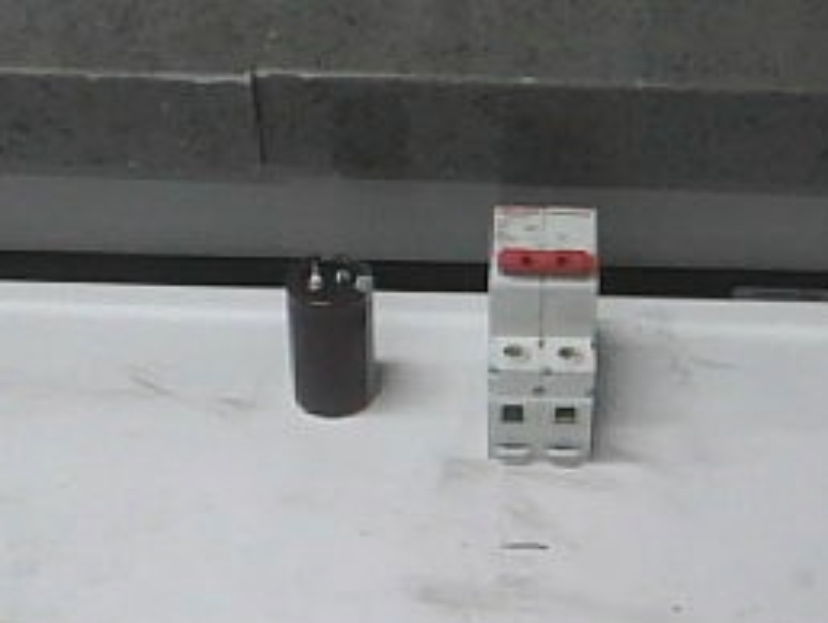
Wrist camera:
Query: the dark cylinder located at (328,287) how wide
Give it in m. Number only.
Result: 0.027
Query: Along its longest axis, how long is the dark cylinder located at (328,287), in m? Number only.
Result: 0.057
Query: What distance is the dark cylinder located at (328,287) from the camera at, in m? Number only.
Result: 0.533
